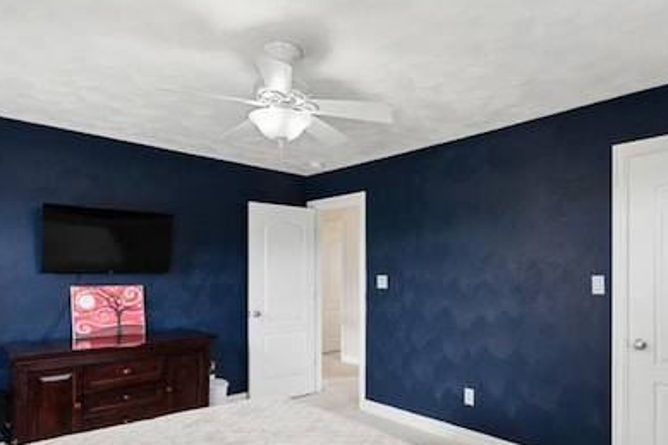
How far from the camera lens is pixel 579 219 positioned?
9.90ft

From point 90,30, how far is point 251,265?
8.99 ft

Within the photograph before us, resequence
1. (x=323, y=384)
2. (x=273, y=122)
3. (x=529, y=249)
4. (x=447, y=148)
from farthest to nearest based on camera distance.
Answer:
(x=323, y=384), (x=447, y=148), (x=529, y=249), (x=273, y=122)

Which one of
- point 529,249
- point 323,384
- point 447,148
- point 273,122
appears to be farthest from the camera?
point 323,384

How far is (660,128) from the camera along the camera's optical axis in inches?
106

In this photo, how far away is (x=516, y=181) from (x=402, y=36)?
1.63 m

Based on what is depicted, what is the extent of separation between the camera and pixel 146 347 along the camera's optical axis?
3.57 meters

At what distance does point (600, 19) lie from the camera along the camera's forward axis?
203 cm

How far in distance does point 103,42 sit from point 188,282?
2.42 metres

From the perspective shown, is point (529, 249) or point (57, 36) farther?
point (529, 249)

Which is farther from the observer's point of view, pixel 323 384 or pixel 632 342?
pixel 323 384

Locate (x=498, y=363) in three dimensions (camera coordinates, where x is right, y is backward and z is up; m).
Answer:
(1.23, -3.42, -1.05)

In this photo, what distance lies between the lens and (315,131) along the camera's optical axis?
8.88 feet

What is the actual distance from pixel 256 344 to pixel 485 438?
228 centimetres

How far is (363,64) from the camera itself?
254 cm

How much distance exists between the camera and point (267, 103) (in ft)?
7.66

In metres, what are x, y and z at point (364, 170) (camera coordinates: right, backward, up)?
(0.31, -4.65, 0.47)

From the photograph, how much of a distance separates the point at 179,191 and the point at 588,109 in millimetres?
3320

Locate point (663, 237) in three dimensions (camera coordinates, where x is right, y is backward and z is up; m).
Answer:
(1.88, -2.61, -0.09)

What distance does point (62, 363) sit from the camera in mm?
3243

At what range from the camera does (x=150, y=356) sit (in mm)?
3590

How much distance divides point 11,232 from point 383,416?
3.29 meters

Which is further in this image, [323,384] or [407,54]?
[323,384]
